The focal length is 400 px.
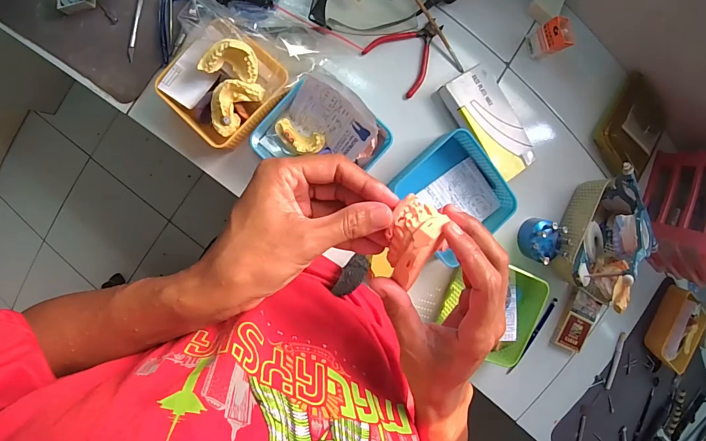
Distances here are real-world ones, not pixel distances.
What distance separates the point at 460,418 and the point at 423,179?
0.30 metres

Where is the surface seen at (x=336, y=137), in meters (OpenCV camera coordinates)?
(-0.018, -0.101, 0.486)

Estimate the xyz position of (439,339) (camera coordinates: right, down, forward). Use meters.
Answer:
(0.062, 0.078, 0.264)

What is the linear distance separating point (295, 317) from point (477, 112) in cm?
36.3

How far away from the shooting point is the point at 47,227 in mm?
1229

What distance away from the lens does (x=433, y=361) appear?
26.4 centimetres

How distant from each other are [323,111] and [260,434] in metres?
0.38

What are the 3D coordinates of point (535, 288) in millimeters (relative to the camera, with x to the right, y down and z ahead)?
(281, 92, 556)

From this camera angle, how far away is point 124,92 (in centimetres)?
49.9

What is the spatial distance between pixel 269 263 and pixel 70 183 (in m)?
1.42

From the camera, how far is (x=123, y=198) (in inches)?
50.53

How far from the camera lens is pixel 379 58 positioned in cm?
52.1

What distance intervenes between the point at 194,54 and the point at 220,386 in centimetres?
40.3

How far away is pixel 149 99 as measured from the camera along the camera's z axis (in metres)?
0.50

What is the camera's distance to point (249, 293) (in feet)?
0.74

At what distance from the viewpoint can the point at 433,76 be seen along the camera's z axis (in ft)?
1.74

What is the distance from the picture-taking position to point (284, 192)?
24.3cm

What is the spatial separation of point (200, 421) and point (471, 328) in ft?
0.56
